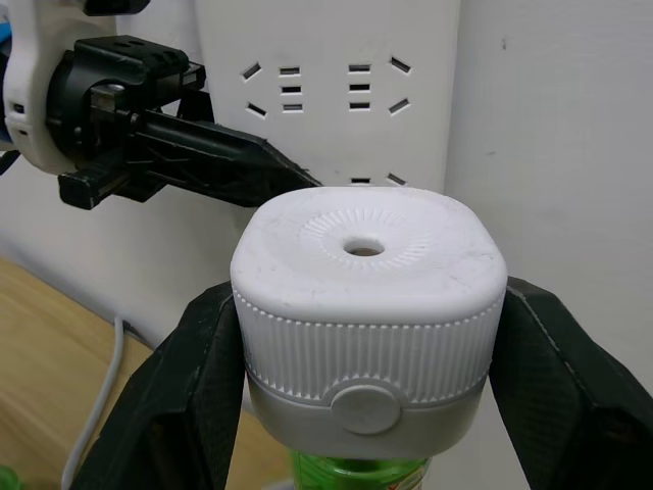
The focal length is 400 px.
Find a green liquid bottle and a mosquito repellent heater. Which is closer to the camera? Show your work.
Green liquid bottle: pixel (357, 472), depth: about 9.3 cm
Mosquito repellent heater: pixel (367, 295), depth: about 6.8 cm
Compare the depths: 6.8 < 9.3
Closer: mosquito repellent heater
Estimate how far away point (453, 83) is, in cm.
13.6
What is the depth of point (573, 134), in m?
0.14
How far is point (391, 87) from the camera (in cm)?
13.6
